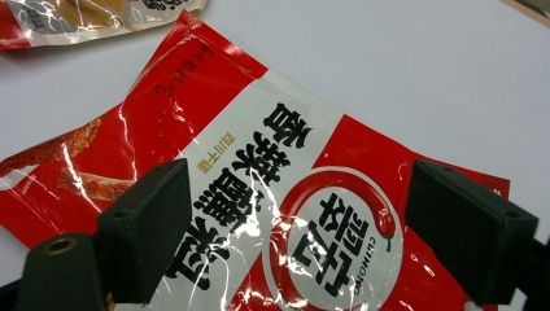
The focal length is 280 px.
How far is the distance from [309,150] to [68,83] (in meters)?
0.15

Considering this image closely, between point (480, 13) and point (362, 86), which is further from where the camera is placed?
point (480, 13)

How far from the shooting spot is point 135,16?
189 millimetres

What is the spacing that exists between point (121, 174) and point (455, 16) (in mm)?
335

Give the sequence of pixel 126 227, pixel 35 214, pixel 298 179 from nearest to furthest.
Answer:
pixel 126 227
pixel 35 214
pixel 298 179

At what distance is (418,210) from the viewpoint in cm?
8.9

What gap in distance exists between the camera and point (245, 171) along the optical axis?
0.474 ft

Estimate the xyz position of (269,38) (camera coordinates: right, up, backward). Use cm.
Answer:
(-0.4, 8.9, -21.5)

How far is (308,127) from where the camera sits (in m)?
0.17

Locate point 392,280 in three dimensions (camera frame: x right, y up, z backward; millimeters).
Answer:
(54, -57, -128)

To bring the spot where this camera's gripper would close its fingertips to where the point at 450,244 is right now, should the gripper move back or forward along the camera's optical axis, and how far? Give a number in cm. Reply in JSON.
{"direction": "back", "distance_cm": 3.7}

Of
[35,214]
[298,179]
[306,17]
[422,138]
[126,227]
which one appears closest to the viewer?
[126,227]

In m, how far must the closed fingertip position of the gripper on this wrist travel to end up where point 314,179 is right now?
0.04

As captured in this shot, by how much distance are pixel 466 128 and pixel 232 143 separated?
0.17 m

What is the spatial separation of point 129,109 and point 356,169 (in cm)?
12.1

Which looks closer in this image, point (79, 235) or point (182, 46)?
point (79, 235)

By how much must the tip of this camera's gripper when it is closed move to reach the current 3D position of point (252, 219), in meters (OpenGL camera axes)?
(-0.019, -0.024, -0.021)

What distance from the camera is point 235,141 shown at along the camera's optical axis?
14.9 cm

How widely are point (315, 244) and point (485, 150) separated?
14.6 cm

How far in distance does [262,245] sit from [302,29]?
17.8 cm

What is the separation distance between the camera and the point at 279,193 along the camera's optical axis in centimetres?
14.3

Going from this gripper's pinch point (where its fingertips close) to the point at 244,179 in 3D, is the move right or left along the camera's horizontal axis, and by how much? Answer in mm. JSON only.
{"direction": "left", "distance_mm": 24}

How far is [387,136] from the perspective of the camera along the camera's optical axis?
18.0 centimetres

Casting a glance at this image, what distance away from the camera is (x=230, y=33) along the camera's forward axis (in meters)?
0.21

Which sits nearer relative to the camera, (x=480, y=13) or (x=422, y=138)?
(x=422, y=138)

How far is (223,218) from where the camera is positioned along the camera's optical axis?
13.0cm

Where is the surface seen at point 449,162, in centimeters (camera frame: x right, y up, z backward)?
(11.3, -0.5, -18.1)
